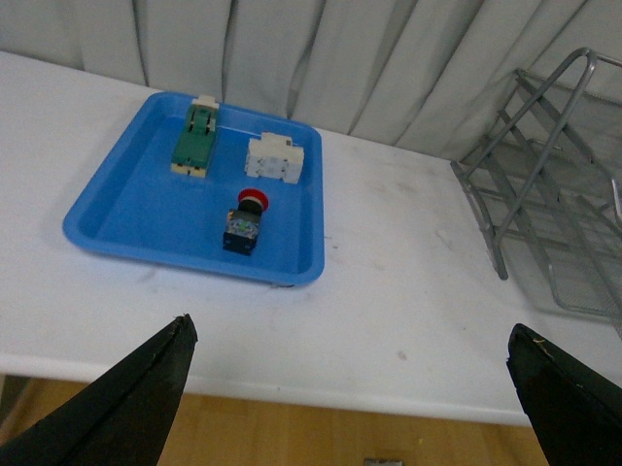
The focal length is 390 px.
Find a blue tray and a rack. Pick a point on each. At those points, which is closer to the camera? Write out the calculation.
Blue tray: pixel (141, 211), depth ≈ 44.0 cm
Rack: pixel (540, 177), depth ≈ 50.2 cm
Comparison: 44.0 < 50.2
Answer: blue tray
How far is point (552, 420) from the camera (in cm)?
8.2
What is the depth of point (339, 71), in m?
0.584
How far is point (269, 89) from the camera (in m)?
0.612
